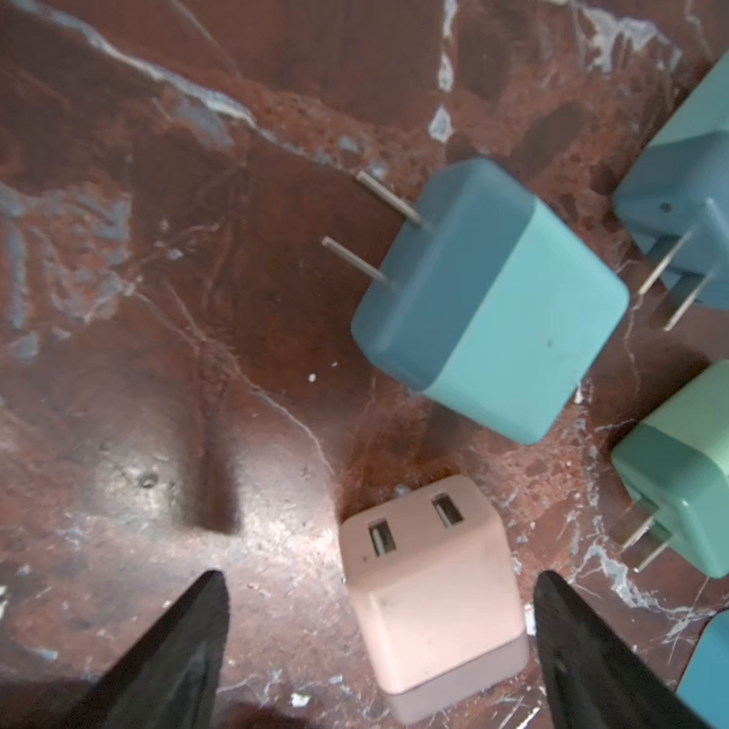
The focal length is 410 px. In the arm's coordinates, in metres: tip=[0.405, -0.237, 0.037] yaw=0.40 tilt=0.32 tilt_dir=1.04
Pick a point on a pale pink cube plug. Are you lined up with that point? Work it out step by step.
Pale pink cube plug: at (429, 595)
Going straight down, the gripper lands at: (381, 593)
Offset right in the image ~ 0.012 m
Offset up in the image ~ -0.001 m
Image right, in the arm's axes = (cos(yaw), sin(yaw)) = (cos(0.40), sin(0.40)) = (0.921, 0.389)
Image up, in the arm's axes = (-sin(yaw), cos(yaw)) = (-0.389, 0.921)
Move = offset right * image right + offset up * image up = 0.012 * (0.921, 0.389) + (-0.001) * (-0.389, 0.921) = (0.011, 0.004) m
New position = tip + move = (0.405, -0.237) + (0.011, 0.004) = (0.416, -0.233) m
Length of the move = sqrt(0.011**2 + 0.004**2) = 0.012 m
Lined up (within 0.02 m)? 0.012 < 0.02, so yes
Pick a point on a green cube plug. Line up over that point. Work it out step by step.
Green cube plug: at (722, 466)
Going straight down, the gripper lands at: (381, 593)
Offset right in the image ~ 0.091 m
Offset up in the image ~ 0.021 m
Image right, in the arm's axes = (cos(yaw), sin(yaw)) = (cos(0.40), sin(0.40)) = (0.921, 0.389)
Image up, in the arm's axes = (-sin(yaw), cos(yaw)) = (-0.389, 0.921)
Move = offset right * image right + offset up * image up = 0.091 * (0.921, 0.389) + 0.021 * (-0.389, 0.921) = (0.076, 0.055) m
New position = tip + move = (0.405, -0.237) + (0.076, 0.055) = (0.481, -0.182) m
Length of the move = sqrt(0.076**2 + 0.055**2) = 0.094 m
Lined up before moving (within 0.02 m)? 0.094 >= 0.02, so no
